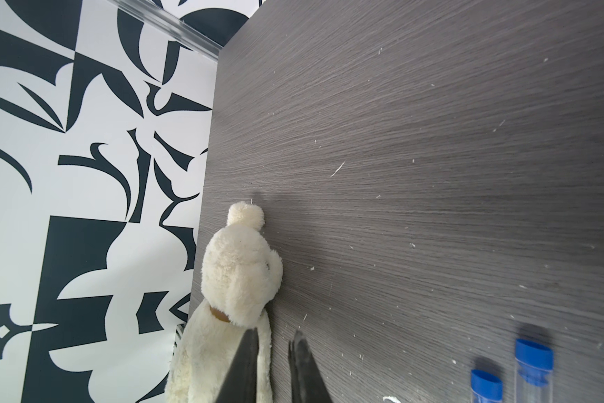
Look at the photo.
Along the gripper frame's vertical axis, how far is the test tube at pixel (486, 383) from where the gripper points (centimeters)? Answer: The TCP, moving up or down in the gripper's own frame to center on the test tube at pixel (486, 383), needs to go 7.4 centimeters down.
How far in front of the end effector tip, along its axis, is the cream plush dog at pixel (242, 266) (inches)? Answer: I'd say 5.7 inches.
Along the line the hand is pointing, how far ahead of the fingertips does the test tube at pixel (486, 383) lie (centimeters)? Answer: Approx. 2.6 centimeters.
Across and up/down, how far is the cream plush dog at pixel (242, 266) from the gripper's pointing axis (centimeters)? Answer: In the gripper's own frame, pointing the fingers straight at the cream plush dog at pixel (242, 266) calls for a shift of 4.7 centimeters left and 8.4 centimeters down.
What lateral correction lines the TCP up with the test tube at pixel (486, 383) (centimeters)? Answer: 13.2 centimeters right to line up with the test tube at pixel (486, 383).
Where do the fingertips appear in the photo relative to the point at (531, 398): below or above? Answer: The fingertips appear above the point at (531, 398) in the photo.
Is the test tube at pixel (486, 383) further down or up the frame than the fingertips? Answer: The test tube at pixel (486, 383) is further down in the frame.
